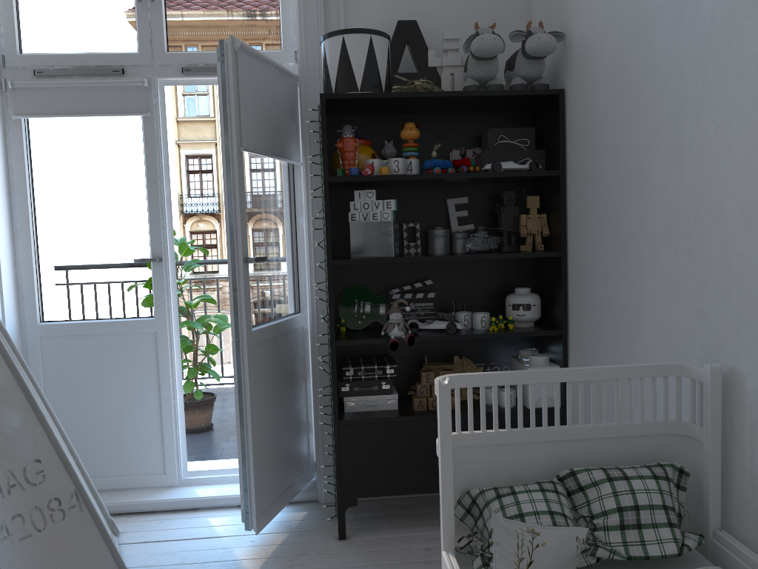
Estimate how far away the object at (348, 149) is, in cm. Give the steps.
Endpoints: (352, 128), (344, 172)
Actual size ~ 17.1 cm
Size in the image = sqrt((352 - 344)**2 + (172 - 128)**2) = 45 px
Focal length ~ 660 px
Depth = focal length * actual size / size in the image = 660 * 17.1 / 45 = 250.8 cm
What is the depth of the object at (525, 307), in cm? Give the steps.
Endpoints: (523, 287), (523, 327)
Actual size ~ 16.3 cm
Size in the image = 327 - 287 = 40 px
Depth = focal length * actual size / size in the image = 660 * 16.3 / 40 = 268.9 cm
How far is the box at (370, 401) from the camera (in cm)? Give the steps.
Endpoints: (343, 400), (398, 397)
Actual size ~ 22.3 cm
Size in the image = sqrt((398 - 343)**2 + (400 - 397)**2) = 55 px
Depth = focal length * actual size / size in the image = 660 * 22.3 / 55 = 267.6 cm
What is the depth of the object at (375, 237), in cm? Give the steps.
Endpoints: (350, 241), (395, 241)
Actual size ~ 17.5 cm
Size in the image = 395 - 350 = 45 px
Depth = focal length * actual size / size in the image = 660 * 17.5 / 45 = 256.7 cm
